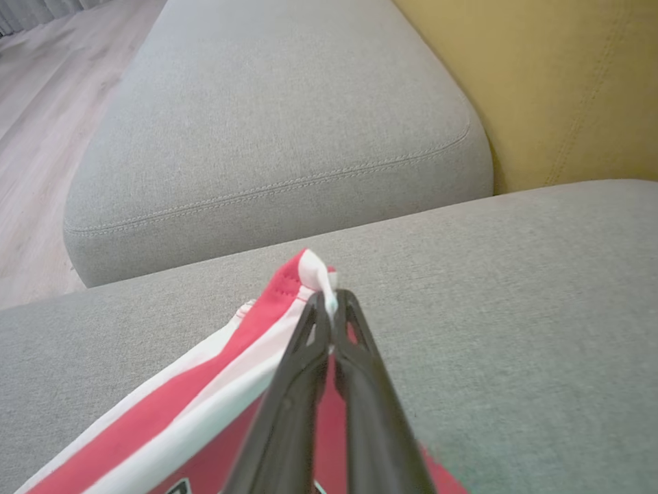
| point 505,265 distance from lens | 228 millimetres |
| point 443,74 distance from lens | 444 millimetres |
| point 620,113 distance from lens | 309 millimetres |
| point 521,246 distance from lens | 238 millimetres |
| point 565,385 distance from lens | 170 millimetres |
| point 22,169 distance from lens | 1208 millimetres |
